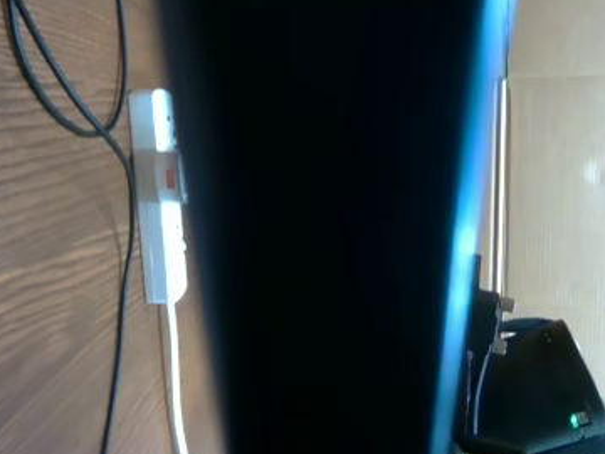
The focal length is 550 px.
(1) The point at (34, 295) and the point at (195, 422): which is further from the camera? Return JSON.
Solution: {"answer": "point at (195, 422)"}
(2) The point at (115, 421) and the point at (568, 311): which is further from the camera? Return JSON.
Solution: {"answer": "point at (568, 311)"}
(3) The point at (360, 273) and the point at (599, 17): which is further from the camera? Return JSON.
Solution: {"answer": "point at (599, 17)"}
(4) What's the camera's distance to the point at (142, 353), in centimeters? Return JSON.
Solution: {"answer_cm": 52.9}
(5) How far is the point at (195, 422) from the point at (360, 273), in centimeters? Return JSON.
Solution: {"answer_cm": 66.3}
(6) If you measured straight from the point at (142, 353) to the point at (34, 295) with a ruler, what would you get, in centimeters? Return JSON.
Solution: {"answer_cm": 18.3}
